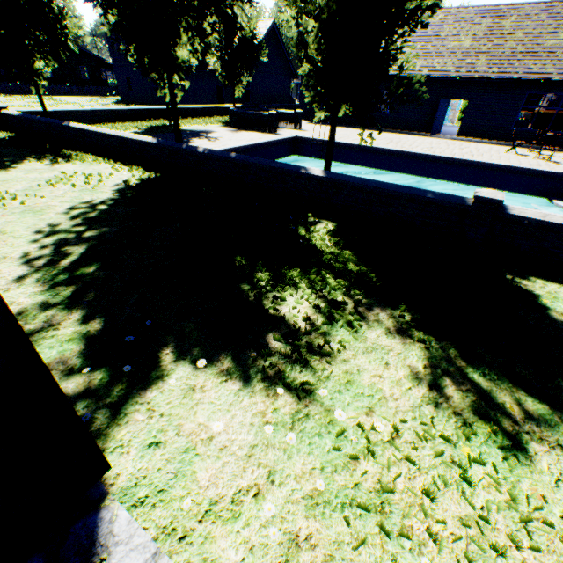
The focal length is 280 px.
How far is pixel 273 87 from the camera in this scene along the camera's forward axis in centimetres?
3164

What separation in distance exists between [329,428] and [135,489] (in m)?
1.48

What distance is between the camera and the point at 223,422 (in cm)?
235

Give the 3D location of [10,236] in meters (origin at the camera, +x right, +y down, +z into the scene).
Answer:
(-4.65, -0.78, 4.84)

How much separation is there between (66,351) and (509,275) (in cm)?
616

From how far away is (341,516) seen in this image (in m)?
1.87

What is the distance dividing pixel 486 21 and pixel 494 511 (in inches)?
1155

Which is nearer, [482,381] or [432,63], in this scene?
[482,381]

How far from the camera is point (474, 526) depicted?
1857 mm

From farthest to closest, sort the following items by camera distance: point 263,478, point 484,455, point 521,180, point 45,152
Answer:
point 521,180, point 45,152, point 484,455, point 263,478

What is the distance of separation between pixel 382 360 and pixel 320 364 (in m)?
0.67

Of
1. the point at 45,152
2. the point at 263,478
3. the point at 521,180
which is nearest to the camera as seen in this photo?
the point at 263,478

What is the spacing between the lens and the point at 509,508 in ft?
6.40

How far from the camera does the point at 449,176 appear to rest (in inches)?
527

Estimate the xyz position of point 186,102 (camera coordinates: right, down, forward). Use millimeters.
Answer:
(-10771, -20201, 31766)

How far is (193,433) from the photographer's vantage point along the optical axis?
2266 millimetres

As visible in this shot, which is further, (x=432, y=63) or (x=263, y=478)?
(x=432, y=63)

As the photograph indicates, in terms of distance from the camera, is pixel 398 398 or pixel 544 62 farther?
pixel 544 62

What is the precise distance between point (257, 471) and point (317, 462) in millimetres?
453

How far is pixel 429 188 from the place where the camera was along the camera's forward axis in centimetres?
1408

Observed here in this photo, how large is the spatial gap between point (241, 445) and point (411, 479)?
50.6 inches

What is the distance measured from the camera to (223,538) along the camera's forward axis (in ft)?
5.74

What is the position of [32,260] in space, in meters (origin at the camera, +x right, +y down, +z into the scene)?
(-3.75, -0.31, 4.24)
